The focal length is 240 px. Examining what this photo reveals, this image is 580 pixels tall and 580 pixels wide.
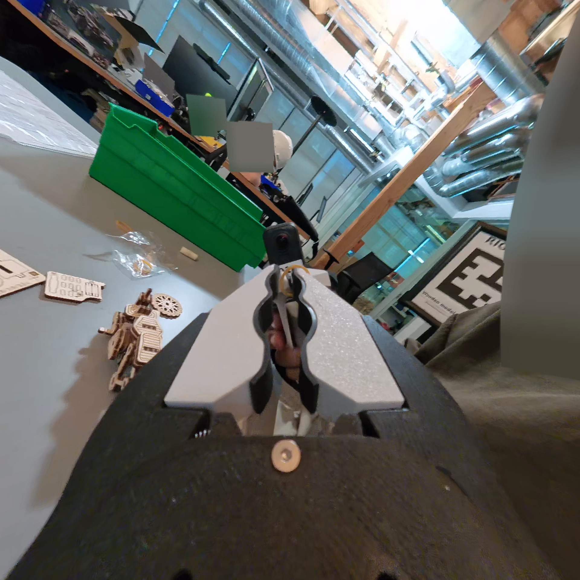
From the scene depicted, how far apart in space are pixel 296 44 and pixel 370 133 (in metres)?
1.949

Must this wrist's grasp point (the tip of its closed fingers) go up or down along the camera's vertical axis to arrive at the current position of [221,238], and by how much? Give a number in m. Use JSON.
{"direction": "up", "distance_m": 0.076}

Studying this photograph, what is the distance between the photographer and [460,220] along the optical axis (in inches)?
147.99

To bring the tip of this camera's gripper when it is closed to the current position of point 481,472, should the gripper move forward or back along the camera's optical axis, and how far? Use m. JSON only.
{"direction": "back", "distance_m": 0.101}

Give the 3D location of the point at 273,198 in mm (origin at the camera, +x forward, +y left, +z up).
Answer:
(1669, 115, 627)

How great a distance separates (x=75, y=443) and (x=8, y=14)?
2648mm

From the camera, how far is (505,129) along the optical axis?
200.0 centimetres

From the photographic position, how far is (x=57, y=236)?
0.223 m

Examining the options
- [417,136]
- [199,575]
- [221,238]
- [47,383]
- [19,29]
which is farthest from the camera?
[417,136]

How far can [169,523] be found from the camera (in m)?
0.041

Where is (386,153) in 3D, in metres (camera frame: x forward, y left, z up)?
(4.719, -1.878, 2.651)

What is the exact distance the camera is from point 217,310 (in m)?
0.096

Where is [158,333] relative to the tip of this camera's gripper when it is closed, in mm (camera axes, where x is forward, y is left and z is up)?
(14, 90, -44)

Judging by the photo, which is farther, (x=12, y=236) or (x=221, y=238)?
(x=221, y=238)

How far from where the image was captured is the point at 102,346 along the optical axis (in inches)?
6.88

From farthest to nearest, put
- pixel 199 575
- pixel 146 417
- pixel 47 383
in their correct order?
pixel 47 383
pixel 146 417
pixel 199 575

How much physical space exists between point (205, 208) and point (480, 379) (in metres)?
0.424

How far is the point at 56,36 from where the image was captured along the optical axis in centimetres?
139.2

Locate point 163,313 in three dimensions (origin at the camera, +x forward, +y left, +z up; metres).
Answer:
(0.240, 0.124, -0.023)

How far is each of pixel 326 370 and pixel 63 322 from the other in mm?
193

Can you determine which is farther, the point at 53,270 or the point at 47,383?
the point at 53,270

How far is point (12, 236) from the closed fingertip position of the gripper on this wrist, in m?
0.223

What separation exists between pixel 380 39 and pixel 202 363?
4364mm

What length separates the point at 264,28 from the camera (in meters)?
4.237

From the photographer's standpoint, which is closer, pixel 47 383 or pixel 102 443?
pixel 102 443

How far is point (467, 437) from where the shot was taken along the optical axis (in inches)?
2.25

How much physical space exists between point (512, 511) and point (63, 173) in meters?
0.466
